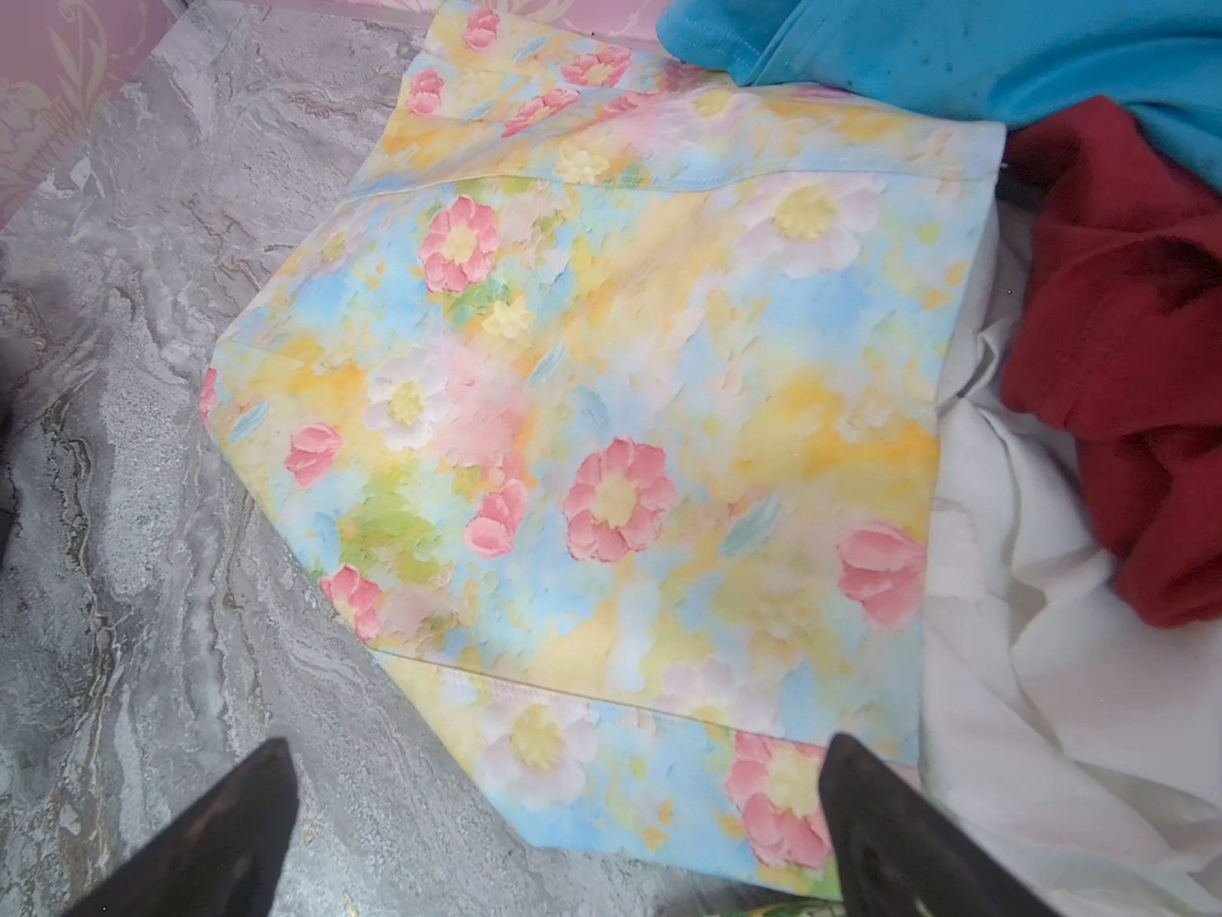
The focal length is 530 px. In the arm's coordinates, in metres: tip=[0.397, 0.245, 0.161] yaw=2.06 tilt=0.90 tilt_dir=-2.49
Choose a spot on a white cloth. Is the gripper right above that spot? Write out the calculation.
White cloth: pixel (1105, 780)
Spot straight below the gripper: (609, 738)
Offset right in the image: about 0.159 m
Offset up in the image: about -0.011 m
Image right, in the arm's axes = (cos(yaw), sin(yaw)) = (cos(2.06), sin(2.06)) = (-0.470, 0.883)
Image up, in the arm's axes = (-sin(yaw), cos(yaw)) = (-0.883, -0.470)
Move = offset right * image right + offset up * image up = 0.159 * (-0.470, 0.883) + (-0.011) * (-0.883, -0.470) = (-0.065, 0.146) m
Target = tip + move = (0.397, 0.245) + (-0.065, 0.146) = (0.332, 0.391) m
Length of the move = sqrt((-0.065)^2 + 0.146^2) = 0.160 m
Lined up (within 0.02 m)? 0.160 >= 0.02, so no
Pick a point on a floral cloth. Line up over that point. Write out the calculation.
Floral cloth: pixel (611, 411)
Spot straight below the gripper: (609, 738)
Offset right in the image: about 0.009 m
Offset up in the image: about 0.119 m
Image right, in the arm's axes = (cos(yaw), sin(yaw)) = (cos(2.06), sin(2.06)) = (-0.470, 0.883)
Image up, in the arm's axes = (-sin(yaw), cos(yaw)) = (-0.883, -0.470)
Move = offset right * image right + offset up * image up = 0.009 * (-0.470, 0.883) + 0.119 * (-0.883, -0.470) = (-0.109, -0.048) m
Target = tip + move = (0.397, 0.245) + (-0.109, -0.048) = (0.288, 0.197) m
Length of the move = sqrt((-0.109)^2 + (-0.048)^2) = 0.119 m
Lined up before the move (within 0.02 m)? 0.119 >= 0.02, so no
